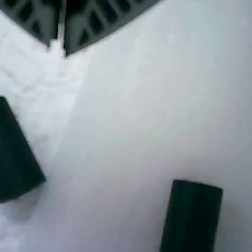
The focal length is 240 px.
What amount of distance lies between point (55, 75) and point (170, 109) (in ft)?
0.341

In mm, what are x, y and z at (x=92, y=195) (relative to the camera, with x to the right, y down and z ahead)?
(-30, 61, 211)

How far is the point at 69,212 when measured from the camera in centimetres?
21.1

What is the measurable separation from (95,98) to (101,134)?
0.033 meters

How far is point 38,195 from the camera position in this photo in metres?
0.207

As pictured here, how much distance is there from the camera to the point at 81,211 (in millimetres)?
211

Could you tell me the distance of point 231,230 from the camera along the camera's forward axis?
0.222 m

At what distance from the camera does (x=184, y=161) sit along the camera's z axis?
216mm

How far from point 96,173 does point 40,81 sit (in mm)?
93

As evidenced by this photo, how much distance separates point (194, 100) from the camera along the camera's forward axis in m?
0.213

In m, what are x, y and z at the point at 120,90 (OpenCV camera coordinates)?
(-0.005, -0.031, 0.208)

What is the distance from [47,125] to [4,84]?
4.8 cm

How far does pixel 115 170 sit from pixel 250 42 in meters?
0.168

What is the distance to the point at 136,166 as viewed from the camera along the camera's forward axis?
213 mm

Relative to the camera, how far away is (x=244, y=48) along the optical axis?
0.213 meters

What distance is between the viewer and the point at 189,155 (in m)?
0.215

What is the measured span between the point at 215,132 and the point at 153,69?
82 mm

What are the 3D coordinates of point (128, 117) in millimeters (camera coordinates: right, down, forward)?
(2, -8, 210)
